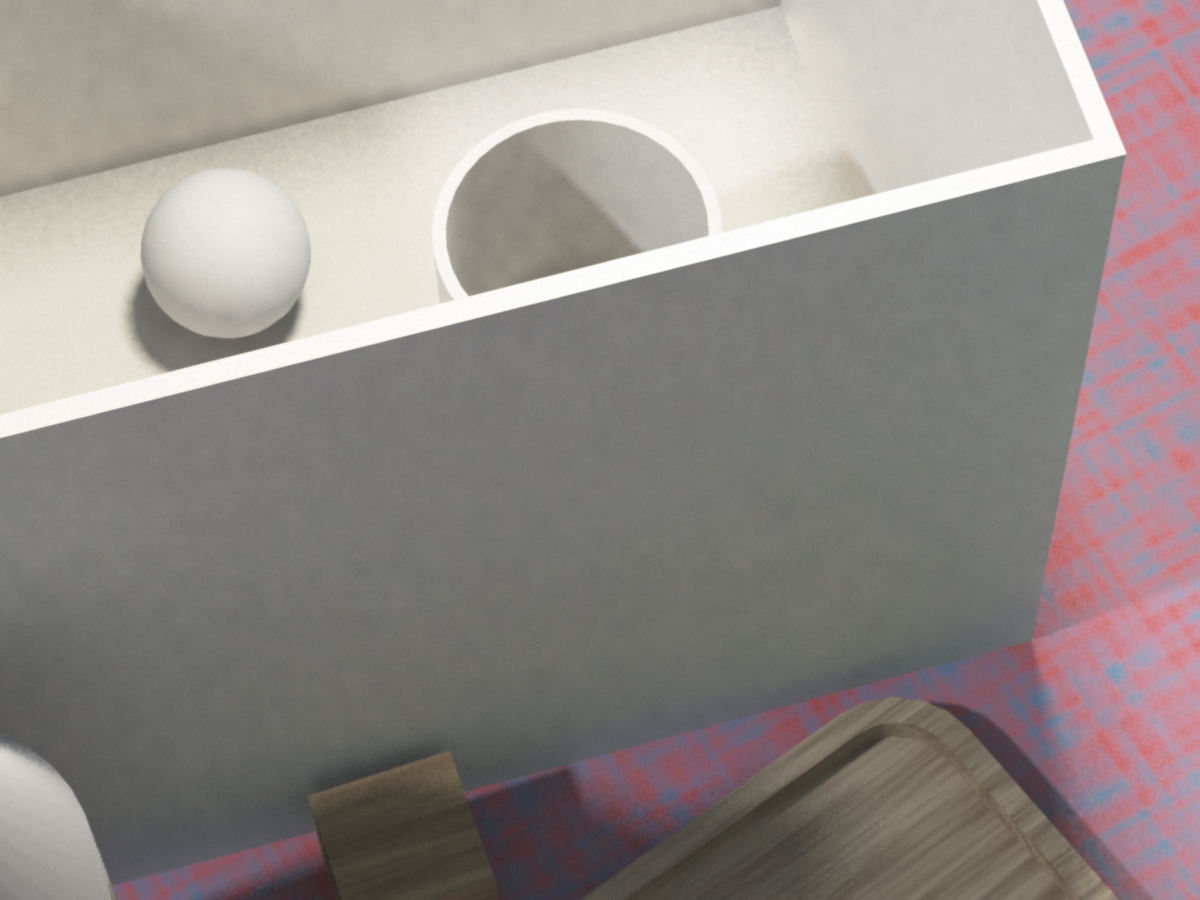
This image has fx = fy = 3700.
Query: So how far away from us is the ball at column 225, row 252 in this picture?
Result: 91.3 cm
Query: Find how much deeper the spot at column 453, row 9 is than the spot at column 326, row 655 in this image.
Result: 14.7 cm
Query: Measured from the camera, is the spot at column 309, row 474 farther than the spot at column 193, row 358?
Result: no
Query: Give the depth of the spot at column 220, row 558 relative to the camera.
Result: 75.3 cm
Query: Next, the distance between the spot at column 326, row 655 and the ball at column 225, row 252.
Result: 14.7 cm
